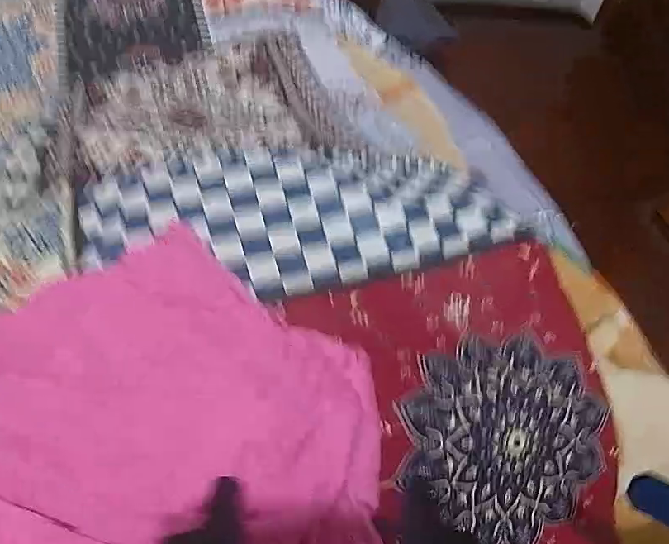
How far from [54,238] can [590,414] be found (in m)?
0.304

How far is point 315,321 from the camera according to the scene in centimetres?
24.3

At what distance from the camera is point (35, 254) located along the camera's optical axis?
0.252m

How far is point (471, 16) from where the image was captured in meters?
1.677

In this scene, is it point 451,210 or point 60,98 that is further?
point 60,98

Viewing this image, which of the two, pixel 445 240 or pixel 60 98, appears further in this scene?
pixel 60 98

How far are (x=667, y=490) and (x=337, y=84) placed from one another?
1.306ft

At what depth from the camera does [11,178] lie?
311mm

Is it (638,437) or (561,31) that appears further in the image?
(561,31)

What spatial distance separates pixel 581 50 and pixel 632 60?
21.3 cm

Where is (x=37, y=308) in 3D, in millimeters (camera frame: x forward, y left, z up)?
(214, 142, -12)

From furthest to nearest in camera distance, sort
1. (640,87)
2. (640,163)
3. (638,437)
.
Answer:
(640,87)
(640,163)
(638,437)

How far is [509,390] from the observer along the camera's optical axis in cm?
22.8

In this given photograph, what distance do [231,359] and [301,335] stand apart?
0.032 meters

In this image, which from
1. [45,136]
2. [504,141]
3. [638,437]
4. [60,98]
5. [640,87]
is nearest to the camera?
[638,437]

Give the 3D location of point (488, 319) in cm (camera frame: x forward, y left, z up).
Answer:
(25.4, -8.0, -2.3)

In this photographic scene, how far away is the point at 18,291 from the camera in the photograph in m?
0.236

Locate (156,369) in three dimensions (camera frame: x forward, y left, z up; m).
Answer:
(0.200, 0.074, -0.039)

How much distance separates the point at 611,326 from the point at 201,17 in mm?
459

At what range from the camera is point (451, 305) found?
25.7 centimetres

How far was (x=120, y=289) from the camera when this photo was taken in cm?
22.5

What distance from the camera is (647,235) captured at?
120.8 centimetres

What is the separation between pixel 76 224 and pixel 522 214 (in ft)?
1.110
